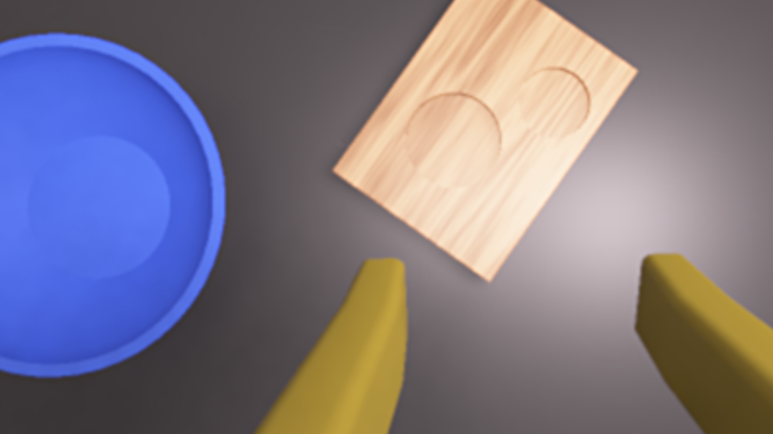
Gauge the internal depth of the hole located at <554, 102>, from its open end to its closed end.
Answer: 0.3 cm
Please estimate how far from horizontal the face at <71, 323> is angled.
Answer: 43 degrees
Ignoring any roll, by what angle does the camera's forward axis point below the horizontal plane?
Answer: 85 degrees
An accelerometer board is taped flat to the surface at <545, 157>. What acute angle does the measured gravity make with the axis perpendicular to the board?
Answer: 0 degrees
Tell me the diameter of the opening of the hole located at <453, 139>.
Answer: 4.1 cm
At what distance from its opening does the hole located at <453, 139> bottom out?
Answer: 0.4 cm
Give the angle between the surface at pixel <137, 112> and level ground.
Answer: 40 degrees
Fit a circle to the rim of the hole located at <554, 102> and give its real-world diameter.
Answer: 3.0 cm
